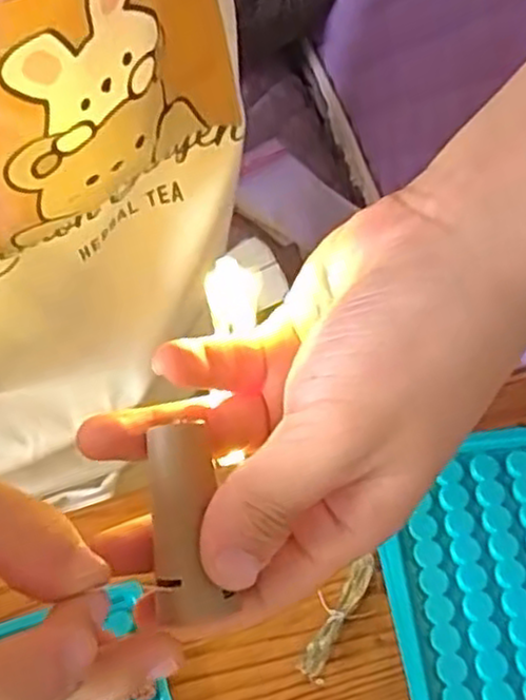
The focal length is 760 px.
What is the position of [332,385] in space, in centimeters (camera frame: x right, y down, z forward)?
(1.5, 0.8, 16.7)

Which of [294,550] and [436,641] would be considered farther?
[436,641]

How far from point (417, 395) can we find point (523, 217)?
0.150 feet

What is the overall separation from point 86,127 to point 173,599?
13.5cm

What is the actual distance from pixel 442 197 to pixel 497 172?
0.50 inches

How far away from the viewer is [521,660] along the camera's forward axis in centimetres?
29.5

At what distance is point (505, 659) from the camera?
11.62 inches

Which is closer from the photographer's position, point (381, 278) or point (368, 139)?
point (381, 278)

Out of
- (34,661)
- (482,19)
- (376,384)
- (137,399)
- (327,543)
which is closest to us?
(34,661)

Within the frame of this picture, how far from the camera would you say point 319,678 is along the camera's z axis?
333 mm

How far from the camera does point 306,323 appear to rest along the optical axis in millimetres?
211

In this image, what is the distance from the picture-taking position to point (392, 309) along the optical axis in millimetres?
166

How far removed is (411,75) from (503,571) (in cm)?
31.7

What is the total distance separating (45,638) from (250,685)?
22.3 cm

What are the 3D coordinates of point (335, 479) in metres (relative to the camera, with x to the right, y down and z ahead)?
(0.016, 0.029, 0.172)

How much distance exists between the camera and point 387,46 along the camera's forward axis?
0.520 m

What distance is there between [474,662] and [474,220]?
7.74 inches

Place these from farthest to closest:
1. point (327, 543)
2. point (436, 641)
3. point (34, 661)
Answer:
point (436, 641)
point (327, 543)
point (34, 661)

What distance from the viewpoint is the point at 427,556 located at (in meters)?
0.313

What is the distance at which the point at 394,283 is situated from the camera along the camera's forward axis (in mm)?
171

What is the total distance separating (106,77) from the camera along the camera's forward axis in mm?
219

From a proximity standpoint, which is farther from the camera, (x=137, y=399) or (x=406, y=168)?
(x=406, y=168)

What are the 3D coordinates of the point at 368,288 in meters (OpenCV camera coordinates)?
(0.023, -0.013, 0.174)
